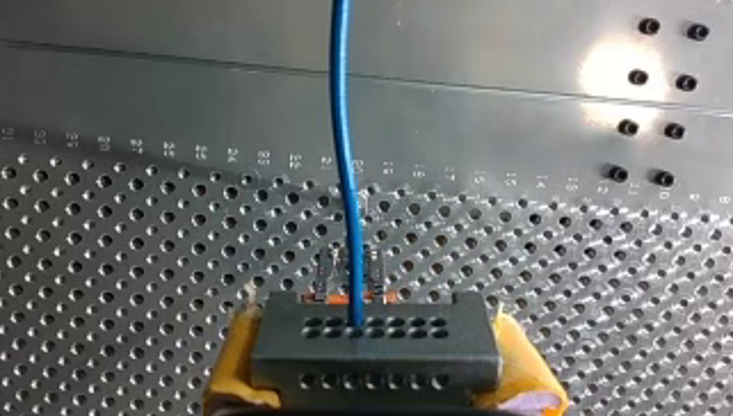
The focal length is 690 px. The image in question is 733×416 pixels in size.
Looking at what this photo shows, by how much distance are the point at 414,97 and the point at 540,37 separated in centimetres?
8.3

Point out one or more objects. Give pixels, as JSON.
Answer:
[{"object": "connector", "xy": [377, 339]}]

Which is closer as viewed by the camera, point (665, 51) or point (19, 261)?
point (665, 51)

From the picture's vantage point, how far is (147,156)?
1.437ft

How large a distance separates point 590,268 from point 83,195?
0.34m

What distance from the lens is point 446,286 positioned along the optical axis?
18.33 inches

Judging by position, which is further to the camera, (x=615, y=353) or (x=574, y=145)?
(x=615, y=353)

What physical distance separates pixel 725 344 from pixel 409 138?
10.43 inches

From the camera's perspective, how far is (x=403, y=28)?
420 millimetres

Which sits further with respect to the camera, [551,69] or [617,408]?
[617,408]

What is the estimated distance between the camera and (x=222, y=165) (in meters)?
0.44

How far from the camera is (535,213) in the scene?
451mm

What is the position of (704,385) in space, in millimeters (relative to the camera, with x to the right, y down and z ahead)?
(240, 126, 486)

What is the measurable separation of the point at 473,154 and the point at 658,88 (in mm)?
119

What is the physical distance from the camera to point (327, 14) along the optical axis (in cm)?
41.7

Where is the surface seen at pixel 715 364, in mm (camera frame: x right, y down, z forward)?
(246, 110, 482)

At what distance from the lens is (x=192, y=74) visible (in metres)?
0.42

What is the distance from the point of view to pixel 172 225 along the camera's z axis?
17.71 inches
